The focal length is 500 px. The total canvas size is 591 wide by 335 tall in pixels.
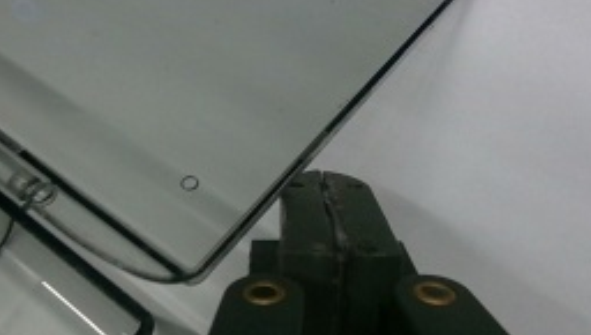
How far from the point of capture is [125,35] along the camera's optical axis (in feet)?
0.487

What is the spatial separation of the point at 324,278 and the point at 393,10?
9.4 cm

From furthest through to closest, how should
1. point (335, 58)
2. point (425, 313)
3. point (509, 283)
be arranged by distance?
point (335, 58), point (509, 283), point (425, 313)

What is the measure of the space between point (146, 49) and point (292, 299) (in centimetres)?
10.3

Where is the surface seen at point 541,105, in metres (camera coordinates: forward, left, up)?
(0.126, -0.060, 0.015)

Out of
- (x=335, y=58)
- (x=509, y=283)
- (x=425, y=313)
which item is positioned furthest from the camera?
(x=335, y=58)

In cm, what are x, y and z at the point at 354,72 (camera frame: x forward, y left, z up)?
(13.5, -1.5, 2.5)

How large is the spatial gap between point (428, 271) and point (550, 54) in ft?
0.218

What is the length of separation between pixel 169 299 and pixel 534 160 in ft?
0.299

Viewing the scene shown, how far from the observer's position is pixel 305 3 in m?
0.147

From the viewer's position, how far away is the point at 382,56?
136 millimetres

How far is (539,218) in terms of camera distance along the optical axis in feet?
0.374

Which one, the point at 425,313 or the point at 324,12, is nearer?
the point at 425,313

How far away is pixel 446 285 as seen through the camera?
73 millimetres

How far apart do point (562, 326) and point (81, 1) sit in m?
0.158

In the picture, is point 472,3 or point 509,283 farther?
point 472,3

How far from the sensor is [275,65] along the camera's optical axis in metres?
0.139

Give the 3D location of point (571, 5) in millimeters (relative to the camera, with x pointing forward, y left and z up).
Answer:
(137, -74, 43)

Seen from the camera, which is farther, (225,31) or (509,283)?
(225,31)

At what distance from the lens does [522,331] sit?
104 millimetres

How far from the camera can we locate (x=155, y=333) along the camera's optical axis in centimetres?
11.1

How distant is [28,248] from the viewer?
4.83 inches

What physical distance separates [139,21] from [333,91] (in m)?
0.064
